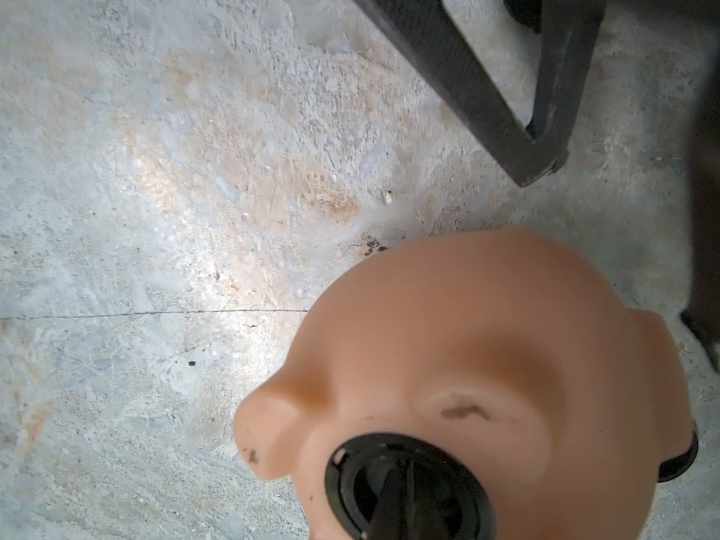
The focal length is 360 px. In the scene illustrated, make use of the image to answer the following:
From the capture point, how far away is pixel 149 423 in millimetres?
197

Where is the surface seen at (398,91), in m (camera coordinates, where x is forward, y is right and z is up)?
(0.149, 0.017, 0.067)

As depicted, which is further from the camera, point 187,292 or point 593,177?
point 187,292

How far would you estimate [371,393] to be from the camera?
0.263ft

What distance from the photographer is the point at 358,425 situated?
0.082 m

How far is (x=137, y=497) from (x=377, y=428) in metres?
0.198

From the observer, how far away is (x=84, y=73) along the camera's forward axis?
153mm

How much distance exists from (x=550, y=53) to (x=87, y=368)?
22.4cm

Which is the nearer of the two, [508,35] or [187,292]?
[508,35]

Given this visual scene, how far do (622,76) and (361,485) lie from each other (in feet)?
0.572

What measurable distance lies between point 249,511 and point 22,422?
11.9cm

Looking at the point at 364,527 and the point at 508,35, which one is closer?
the point at 364,527

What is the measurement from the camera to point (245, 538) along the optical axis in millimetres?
218

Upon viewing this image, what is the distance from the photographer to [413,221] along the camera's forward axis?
163mm

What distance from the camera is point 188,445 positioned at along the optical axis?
0.200m

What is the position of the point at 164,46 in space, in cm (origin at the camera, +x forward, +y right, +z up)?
(14.9, -7.3, 7.9)

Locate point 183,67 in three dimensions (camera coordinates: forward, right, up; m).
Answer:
(0.151, -0.067, 0.073)

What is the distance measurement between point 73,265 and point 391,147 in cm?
14.7

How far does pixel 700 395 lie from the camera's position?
0.182 m

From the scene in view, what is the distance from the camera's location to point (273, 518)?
21.2 cm

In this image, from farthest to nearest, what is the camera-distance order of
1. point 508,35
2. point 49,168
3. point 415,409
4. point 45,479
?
point 45,479 → point 49,168 → point 508,35 → point 415,409

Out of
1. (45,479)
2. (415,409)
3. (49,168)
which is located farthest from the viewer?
(45,479)

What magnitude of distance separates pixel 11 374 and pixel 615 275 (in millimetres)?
293
